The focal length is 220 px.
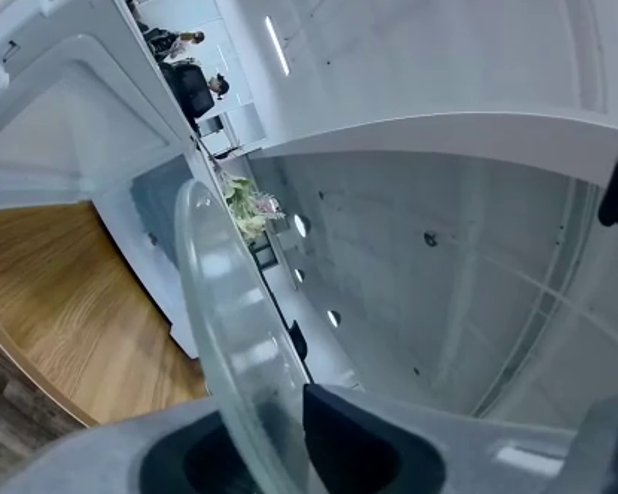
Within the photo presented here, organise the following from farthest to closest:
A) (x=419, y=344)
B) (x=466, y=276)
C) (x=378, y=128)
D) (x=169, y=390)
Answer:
1. (x=419, y=344)
2. (x=466, y=276)
3. (x=378, y=128)
4. (x=169, y=390)

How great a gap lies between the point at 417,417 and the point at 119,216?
0.53m

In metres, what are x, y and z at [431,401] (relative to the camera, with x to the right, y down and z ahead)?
(2.626, 3.091, 3.729)

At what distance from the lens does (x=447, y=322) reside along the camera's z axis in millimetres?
2999

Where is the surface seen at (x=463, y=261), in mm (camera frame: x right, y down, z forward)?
(1900, 126, 2500)

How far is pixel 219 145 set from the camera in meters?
4.51

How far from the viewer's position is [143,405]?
0.24m

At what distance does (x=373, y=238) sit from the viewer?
12.844 feet

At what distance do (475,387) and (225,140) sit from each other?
259.85 inches

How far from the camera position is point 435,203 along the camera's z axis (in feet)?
8.54

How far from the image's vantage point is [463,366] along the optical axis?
289.4 centimetres

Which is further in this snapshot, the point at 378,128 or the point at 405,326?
the point at 405,326

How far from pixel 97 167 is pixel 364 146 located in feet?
6.05

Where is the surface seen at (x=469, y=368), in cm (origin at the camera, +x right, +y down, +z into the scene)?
(254.4, 177.7, 279.3)

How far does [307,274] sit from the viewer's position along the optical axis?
19.986 feet

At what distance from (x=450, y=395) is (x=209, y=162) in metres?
4.93

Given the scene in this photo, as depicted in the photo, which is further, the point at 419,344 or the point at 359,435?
the point at 419,344

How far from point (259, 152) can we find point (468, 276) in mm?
4736

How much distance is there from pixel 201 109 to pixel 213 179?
1181 millimetres

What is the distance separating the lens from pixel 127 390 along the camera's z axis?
0.23 meters

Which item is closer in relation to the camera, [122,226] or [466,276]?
[122,226]

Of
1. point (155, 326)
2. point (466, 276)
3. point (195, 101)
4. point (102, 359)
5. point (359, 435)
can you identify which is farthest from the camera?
point (466, 276)

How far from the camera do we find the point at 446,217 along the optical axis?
2540 millimetres
